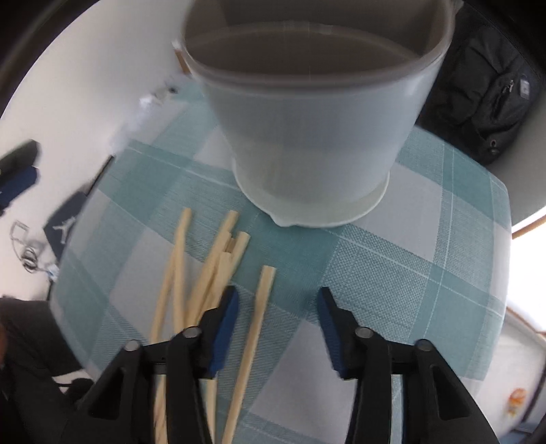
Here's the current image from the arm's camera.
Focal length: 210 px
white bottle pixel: Can't see any white bottle.
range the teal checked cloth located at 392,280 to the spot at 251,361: 10.6 cm.
